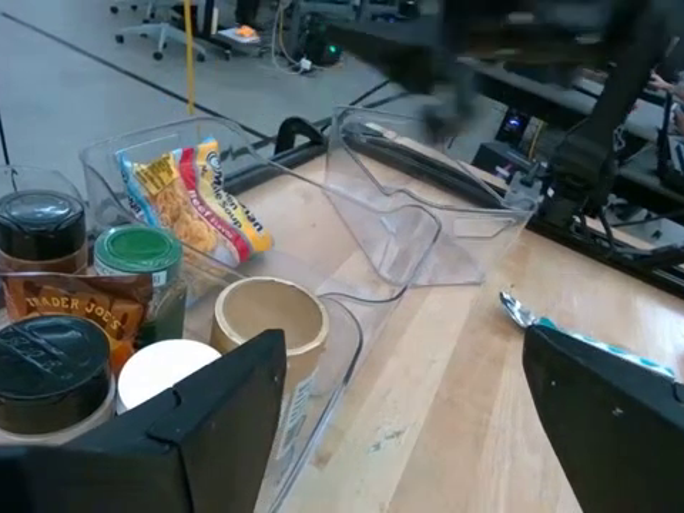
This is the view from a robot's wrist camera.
Input: If this photo were rotated 180 degrees, which would then sit nearer the top edge, the white lid at (166, 361) or the green-lidded jar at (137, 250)?
Output: The white lid.
Input: To approach the green-lidded jar from its side facing toward the gripper, should you come in from the left or right, in the camera's view?
Output: Right.
Input: If the photo is rotated 90 degrees clockwise, which ends up farther right: the white lid at (166, 361) or the green-lidded jar?
Output: The green-lidded jar.
Input: To slide the white lid at (166, 361) away from the centre of the photo, which side of it should I push, right or left?
Output: Right.
Input: If the green-lidded jar is the target, which direction of camera turn would correct the aim, right or left?
Output: Left.
Input: Would the white lid at (166, 361) sit on the right once the photo is rotated through 180 degrees?
Output: Yes.
